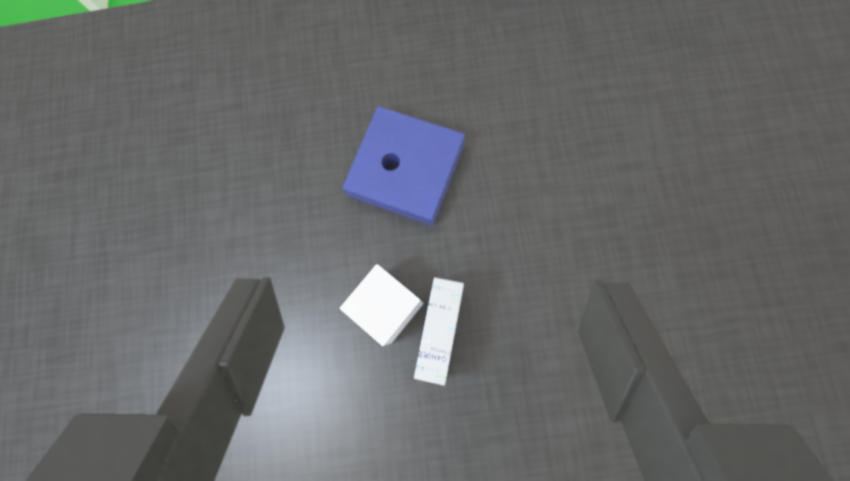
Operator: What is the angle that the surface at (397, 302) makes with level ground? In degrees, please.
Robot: about 0°
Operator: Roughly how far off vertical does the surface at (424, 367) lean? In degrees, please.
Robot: about 90°
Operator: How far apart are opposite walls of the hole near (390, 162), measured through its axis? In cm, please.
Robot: about 1.8 cm
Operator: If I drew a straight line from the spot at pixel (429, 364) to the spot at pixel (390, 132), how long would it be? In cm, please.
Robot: about 21.5 cm
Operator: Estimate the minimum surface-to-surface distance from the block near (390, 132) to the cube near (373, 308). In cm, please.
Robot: about 5.7 cm
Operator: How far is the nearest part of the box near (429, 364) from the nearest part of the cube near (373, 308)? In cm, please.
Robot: about 0.8 cm
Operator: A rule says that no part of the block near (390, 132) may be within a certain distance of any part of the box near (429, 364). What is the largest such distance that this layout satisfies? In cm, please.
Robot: about 5.5 cm
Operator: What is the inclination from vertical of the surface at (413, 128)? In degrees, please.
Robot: about 90°
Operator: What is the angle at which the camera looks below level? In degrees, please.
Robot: about 78°
